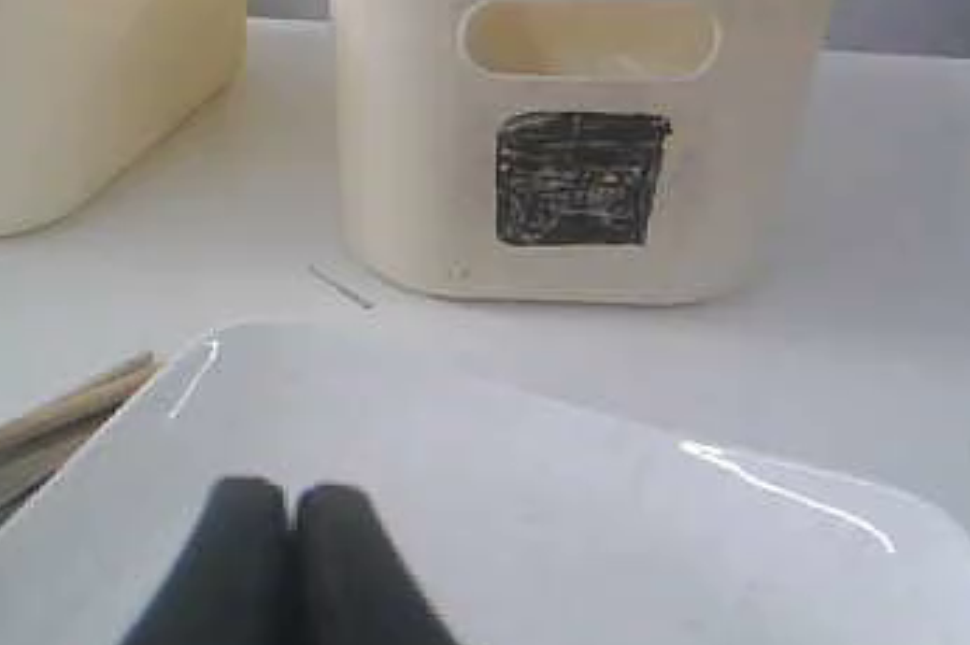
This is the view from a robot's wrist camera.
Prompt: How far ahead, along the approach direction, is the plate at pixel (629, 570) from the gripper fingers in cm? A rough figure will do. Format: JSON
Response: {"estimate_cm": 20}

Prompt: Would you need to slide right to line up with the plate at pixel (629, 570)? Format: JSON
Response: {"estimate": true}

